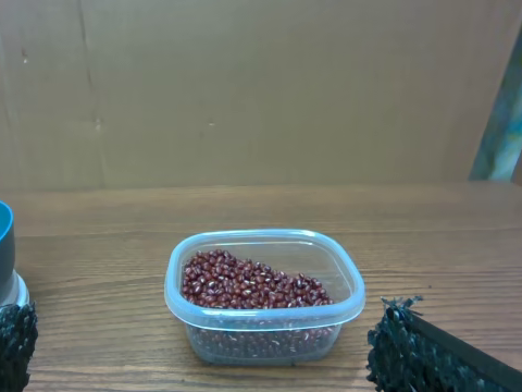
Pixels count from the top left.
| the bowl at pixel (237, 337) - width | 151 mm |
